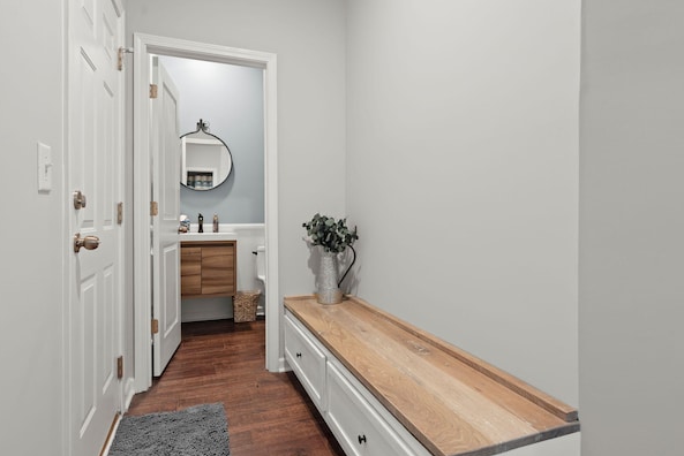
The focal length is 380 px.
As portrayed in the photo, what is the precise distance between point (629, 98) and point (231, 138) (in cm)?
380

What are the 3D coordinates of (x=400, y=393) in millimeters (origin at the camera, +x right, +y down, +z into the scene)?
(184, 518, 1207)

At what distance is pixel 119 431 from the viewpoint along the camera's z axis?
1.85 m

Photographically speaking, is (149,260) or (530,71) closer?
(530,71)

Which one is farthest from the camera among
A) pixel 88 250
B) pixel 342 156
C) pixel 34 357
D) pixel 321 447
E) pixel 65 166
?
pixel 342 156

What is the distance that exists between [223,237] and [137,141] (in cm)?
148

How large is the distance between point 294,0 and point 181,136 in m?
1.98

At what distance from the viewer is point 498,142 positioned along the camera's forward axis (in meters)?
1.35

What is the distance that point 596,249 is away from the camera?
1.01 meters

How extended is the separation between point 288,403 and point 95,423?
93 centimetres

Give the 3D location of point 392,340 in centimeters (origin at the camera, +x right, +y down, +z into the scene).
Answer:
(23, 51, 175)

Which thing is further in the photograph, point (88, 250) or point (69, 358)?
point (88, 250)

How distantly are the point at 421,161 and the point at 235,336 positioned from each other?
7.74 ft

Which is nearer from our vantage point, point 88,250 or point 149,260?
point 88,250

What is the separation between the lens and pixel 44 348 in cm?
102

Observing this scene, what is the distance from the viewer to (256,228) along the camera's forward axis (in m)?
4.08

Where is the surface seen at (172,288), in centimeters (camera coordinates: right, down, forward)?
(-122, 44, 278)

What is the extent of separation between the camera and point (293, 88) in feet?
8.55

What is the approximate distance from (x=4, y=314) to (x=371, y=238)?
1.79 metres

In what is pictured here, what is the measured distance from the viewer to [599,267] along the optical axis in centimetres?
101

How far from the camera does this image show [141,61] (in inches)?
88.9

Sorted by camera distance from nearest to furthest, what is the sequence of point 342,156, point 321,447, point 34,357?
point 34,357 < point 321,447 < point 342,156

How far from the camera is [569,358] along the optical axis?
110 centimetres
